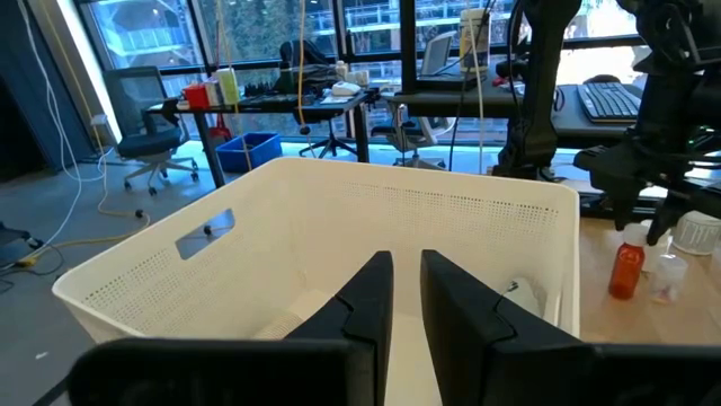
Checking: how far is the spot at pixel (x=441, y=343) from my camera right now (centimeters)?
Roughly 8.4 cm from the viewpoint.
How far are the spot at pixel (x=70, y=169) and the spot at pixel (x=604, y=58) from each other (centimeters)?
Roughly 510.4 cm.
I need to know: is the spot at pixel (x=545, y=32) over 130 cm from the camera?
No.
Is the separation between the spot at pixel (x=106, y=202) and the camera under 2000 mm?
No.
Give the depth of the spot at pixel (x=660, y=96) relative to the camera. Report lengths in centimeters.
Maybe 39.6 cm.
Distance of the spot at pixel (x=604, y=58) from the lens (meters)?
Somewhere near 2.710 m.
